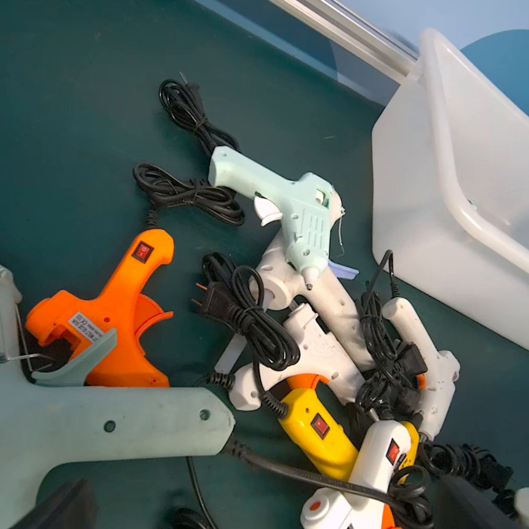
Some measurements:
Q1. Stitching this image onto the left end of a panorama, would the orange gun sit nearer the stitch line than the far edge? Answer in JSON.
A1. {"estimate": "no"}

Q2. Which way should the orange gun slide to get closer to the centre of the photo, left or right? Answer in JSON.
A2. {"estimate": "right"}

